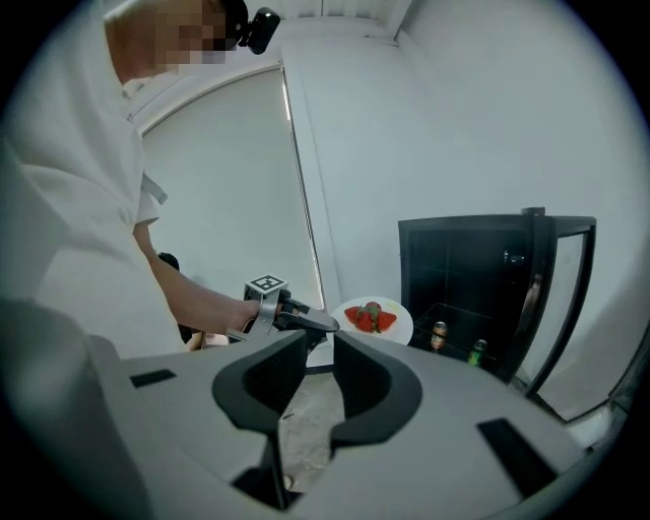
camera proximity the surface at (307, 119) vs the surface at (201, 249): The surface at (307, 119).
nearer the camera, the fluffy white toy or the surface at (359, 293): No fluffy white toy in view.
plate position in the image: (378, 321)
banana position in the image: No banana in view.
